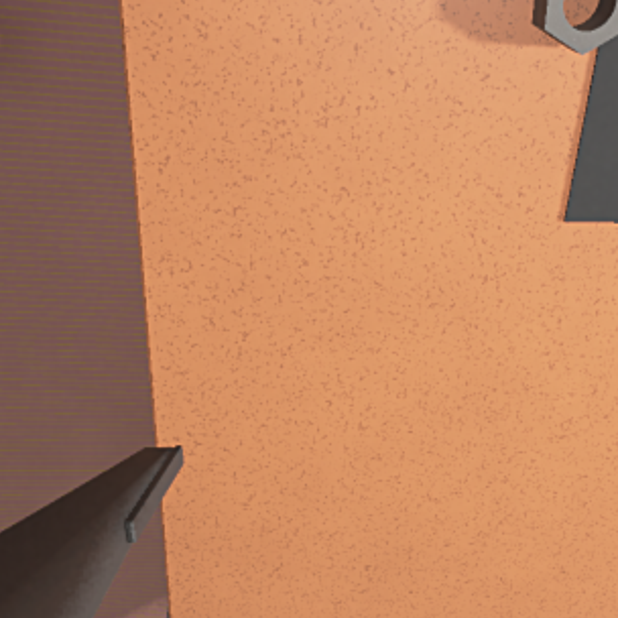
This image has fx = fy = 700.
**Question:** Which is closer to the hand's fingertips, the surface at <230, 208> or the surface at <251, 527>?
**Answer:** the surface at <230, 208>

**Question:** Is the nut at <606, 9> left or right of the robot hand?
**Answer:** right

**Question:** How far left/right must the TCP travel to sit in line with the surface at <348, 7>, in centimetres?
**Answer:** left 2 centimetres

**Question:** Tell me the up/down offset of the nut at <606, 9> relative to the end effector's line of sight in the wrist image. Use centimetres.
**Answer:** up 11 centimetres

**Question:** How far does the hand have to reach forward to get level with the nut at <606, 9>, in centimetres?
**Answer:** approx. 21 centimetres

